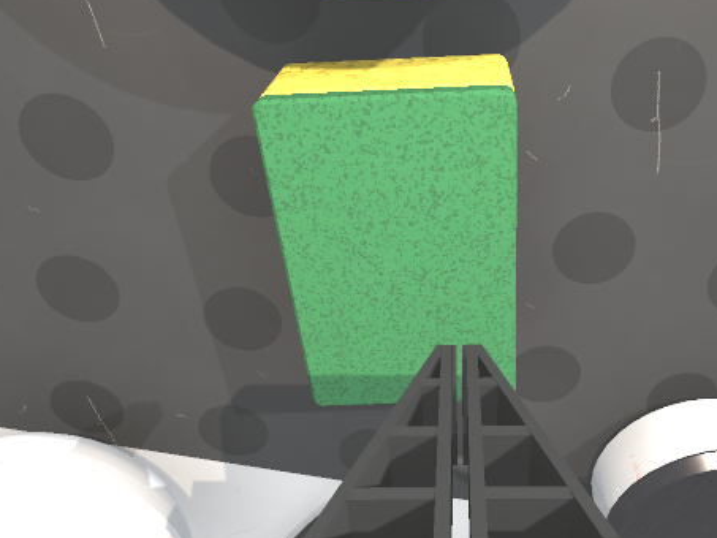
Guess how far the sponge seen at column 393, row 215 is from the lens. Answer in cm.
18 cm
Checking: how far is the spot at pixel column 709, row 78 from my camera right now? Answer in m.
0.18 m
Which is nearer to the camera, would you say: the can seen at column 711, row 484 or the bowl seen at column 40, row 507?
The can
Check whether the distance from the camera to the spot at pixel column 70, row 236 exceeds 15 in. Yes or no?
No
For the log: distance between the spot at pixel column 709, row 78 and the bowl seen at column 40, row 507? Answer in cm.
31 cm
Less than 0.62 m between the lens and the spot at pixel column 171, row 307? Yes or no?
Yes
